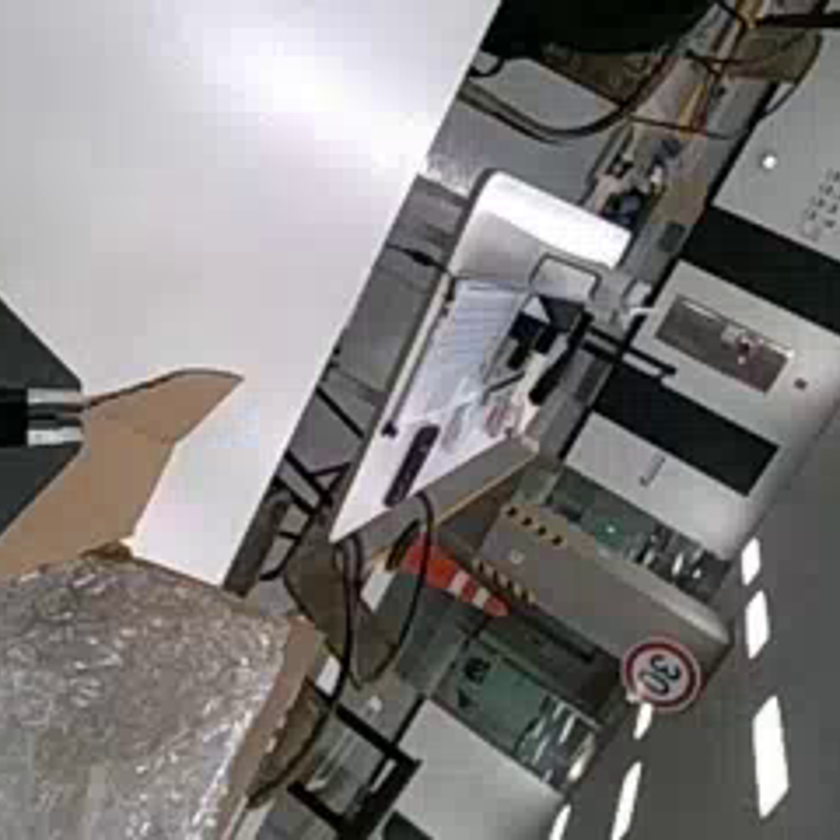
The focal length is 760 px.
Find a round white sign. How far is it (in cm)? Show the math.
Position in the image: (663, 673)
Edge pixels: (626, 665), (701, 681)
Apparent size = √((701 − 626)² + (681 − 665)²) = 77 px
True size ≈ 44.1 cm
Depth = focal length × true size ÷ apparent size = 760 × 44.1 ÷ 77 = 435.3 cm
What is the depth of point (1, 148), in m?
0.251
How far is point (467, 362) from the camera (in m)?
1.258
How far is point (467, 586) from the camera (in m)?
4.966
